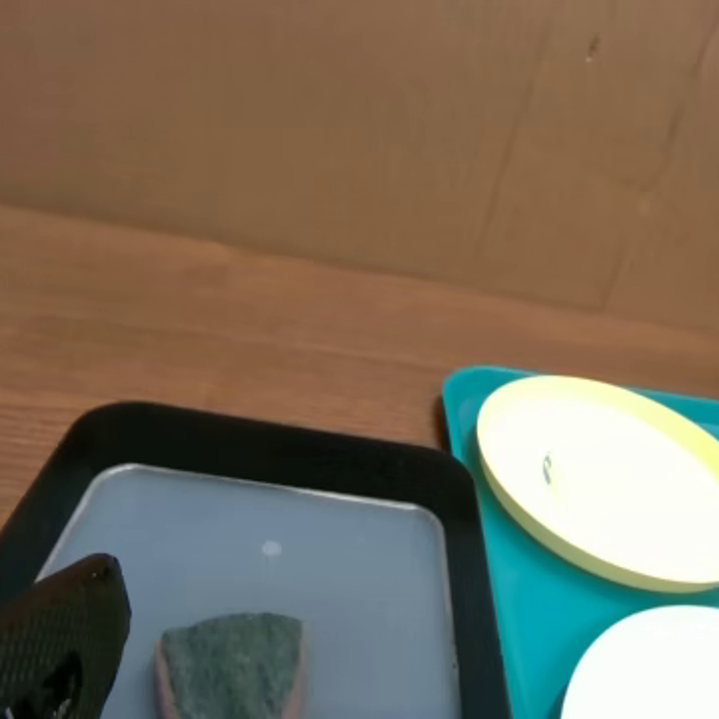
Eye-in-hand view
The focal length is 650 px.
If this photo were printed as a transparency, would the sponge appear on the left or right when viewed face-down? Answer: right
Which way should the wrist camera pan, right or left, to bring the sponge to the middle of the image? Answer: left
